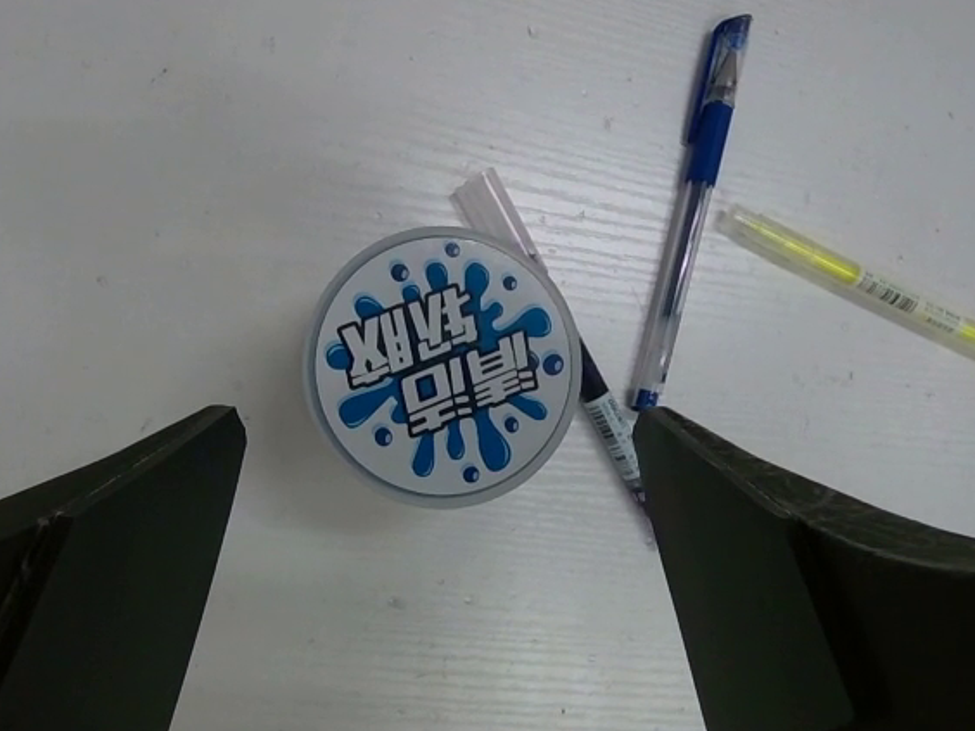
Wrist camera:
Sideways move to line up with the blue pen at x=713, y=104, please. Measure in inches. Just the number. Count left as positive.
-4
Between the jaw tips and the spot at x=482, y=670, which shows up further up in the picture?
the jaw tips
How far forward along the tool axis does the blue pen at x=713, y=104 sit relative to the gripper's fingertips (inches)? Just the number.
5
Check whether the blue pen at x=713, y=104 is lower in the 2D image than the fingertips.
no
